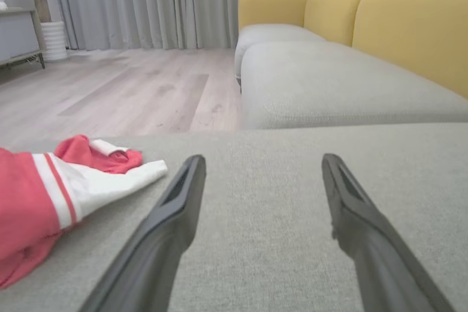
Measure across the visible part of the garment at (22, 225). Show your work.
Actual span ≈ 9.4 cm
Endpoints: (18, 153), (26, 274)
Apparent span = sqrt((26 - 18)^2 + (274 - 153)^2) = 121 px
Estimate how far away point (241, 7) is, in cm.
275.1
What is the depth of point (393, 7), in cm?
120.7
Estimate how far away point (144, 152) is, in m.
0.38
